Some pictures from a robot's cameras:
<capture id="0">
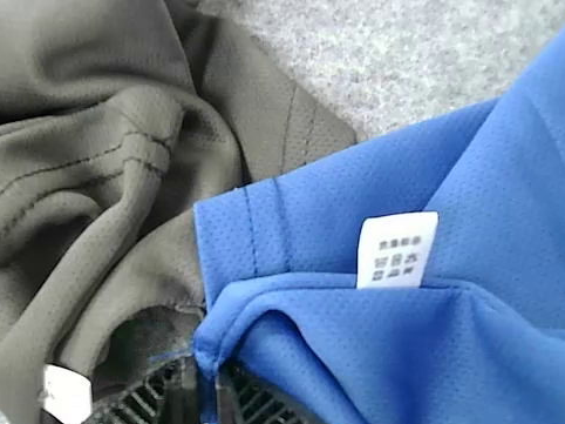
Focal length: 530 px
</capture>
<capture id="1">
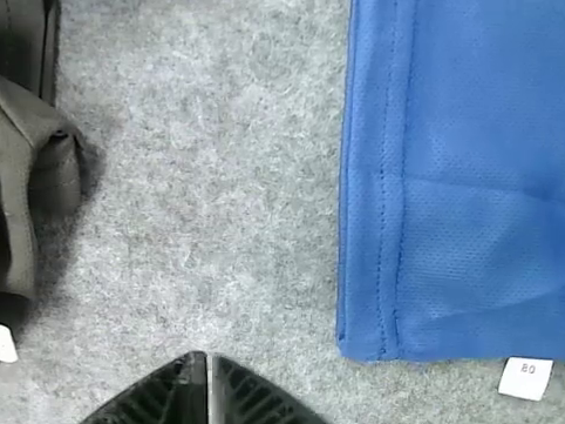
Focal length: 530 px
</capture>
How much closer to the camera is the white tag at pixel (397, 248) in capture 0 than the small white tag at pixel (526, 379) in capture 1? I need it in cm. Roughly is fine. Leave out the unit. 9
